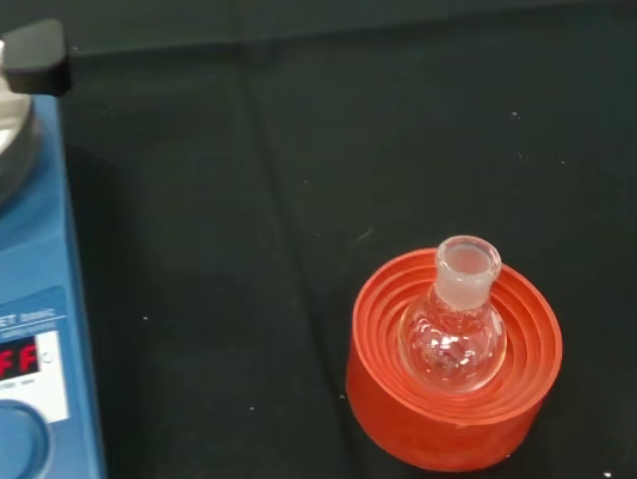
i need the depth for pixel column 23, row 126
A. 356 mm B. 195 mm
A. 356 mm
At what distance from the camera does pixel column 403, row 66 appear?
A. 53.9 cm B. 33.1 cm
A. 53.9 cm
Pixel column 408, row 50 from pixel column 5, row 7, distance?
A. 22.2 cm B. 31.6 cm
B. 31.6 cm
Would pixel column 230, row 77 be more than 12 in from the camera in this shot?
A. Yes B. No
A. Yes
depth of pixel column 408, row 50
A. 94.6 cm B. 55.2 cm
B. 55.2 cm
